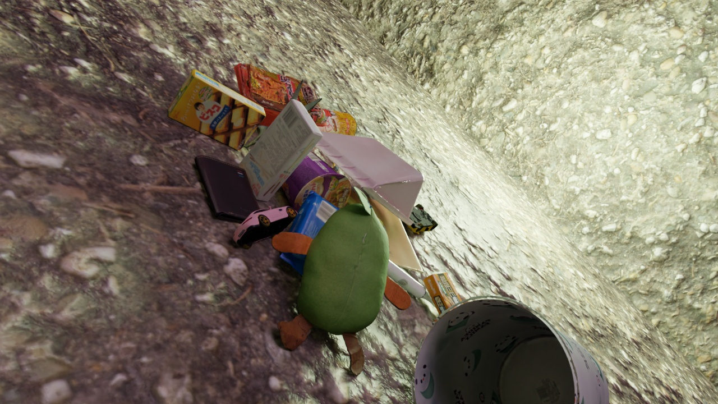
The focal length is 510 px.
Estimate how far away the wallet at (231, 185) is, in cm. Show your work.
Endpoints: (214, 158), (239, 223)
Real size ≈ 10.7 cm
Size in pixels = √((239 - 214)² + (223 - 158)²) = 70 px
Distance from the camera = focal length × real size / size in pixels = 510 × 10.7 / 70 = 78.0 cm
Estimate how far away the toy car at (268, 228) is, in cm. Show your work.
Endpoints: (232, 239), (294, 209)
Real size ≈ 10.0 cm
Size in pixels = √((294 - 232)² + (239 - 209)²) = 69 px
Distance from the camera = focal length × real size / size in pixels = 510 × 10.0 / 69 = 73.9 cm
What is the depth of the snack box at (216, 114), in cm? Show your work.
Endpoints: (179, 90), (254, 131)
Real size ≈ 14.8 cm
Size in pixels = √((254 - 179)² + (131 - 90)²) = 85 px
Distance from the camera = focal length × real size / size in pixels = 510 × 14.8 / 85 = 88.8 cm
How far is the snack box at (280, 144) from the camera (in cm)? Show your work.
Endpoints: (310, 116), (251, 187)
Real size ≈ 15.3 cm
Size in pixels = √((310 - 251)² + (187 - 116)²) = 92 px
Distance from the camera = focal length × real size / size in pixels = 510 × 15.3 / 92 = 84.8 cm
